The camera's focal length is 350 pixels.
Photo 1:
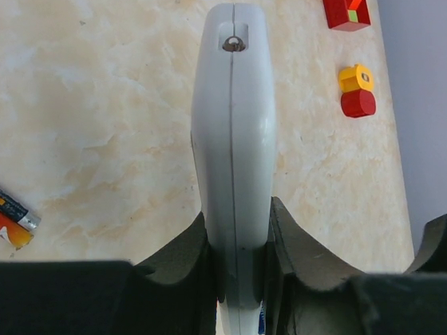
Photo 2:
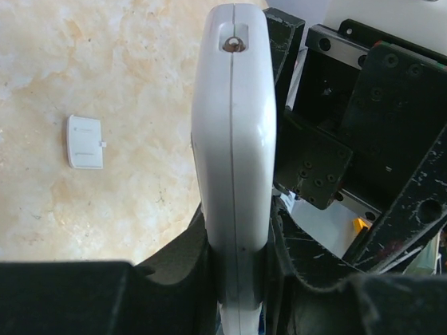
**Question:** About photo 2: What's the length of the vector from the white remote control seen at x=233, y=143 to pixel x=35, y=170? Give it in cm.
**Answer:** 28.1

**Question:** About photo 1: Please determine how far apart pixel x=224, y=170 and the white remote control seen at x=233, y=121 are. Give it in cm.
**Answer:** 1.1

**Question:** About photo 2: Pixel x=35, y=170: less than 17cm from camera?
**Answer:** No

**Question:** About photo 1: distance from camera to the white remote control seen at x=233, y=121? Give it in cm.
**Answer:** 6.5

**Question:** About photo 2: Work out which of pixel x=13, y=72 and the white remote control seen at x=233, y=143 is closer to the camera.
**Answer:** white remote control seen at x=233, y=143

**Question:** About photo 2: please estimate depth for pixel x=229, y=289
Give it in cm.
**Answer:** 10.3

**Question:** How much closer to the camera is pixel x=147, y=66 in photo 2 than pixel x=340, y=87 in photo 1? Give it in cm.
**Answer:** 12.8

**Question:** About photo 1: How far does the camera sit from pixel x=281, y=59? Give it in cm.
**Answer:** 43.0

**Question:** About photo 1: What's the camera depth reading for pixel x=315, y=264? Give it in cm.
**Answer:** 8.5

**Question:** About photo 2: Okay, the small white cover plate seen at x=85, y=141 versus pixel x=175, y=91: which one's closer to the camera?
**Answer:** small white cover plate seen at x=85, y=141

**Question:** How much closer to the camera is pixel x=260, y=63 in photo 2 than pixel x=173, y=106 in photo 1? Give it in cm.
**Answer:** 23.3

